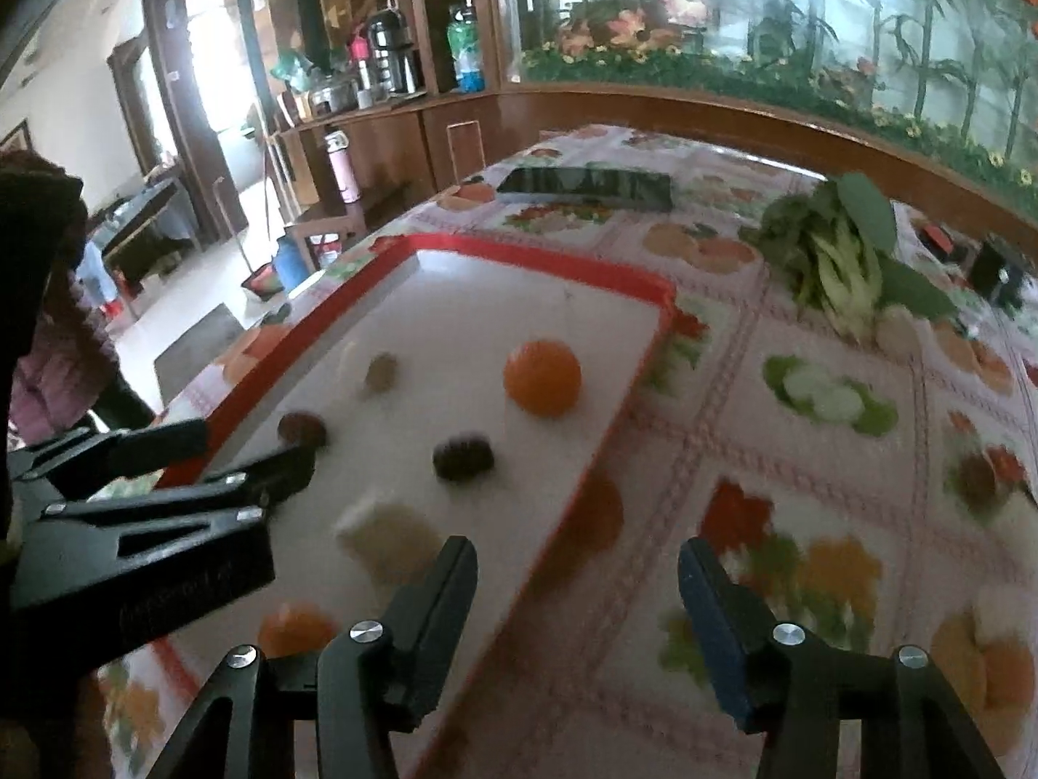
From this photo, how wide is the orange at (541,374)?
3.5 centimeters
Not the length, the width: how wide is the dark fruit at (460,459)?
2.6 centimeters
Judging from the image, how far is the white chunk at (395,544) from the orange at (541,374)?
9.6 centimeters
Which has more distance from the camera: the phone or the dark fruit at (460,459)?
The phone
